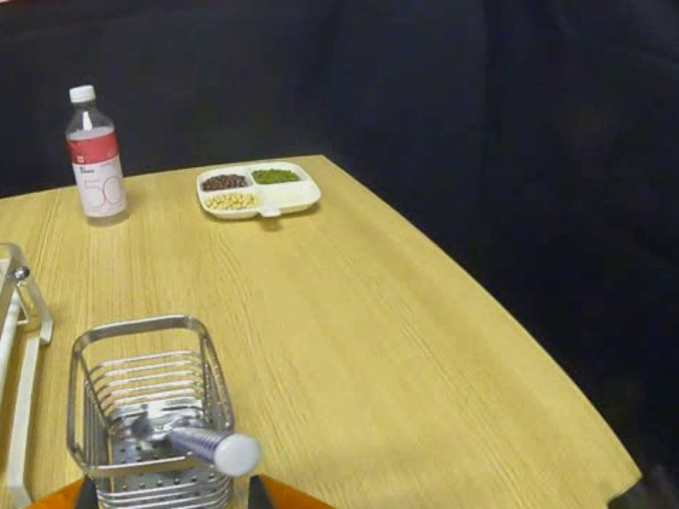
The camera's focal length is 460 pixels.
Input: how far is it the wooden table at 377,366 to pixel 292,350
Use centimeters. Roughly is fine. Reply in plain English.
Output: ~7 cm
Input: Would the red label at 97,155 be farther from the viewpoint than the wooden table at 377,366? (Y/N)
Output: Y.
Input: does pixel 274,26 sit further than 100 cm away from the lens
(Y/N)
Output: N.
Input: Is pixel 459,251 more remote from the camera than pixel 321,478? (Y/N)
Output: Y.
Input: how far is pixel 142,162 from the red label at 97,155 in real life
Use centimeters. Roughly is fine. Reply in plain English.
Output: My estimate is 25 cm.
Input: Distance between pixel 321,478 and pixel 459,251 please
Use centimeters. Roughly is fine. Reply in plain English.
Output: Around 73 cm, point to point.
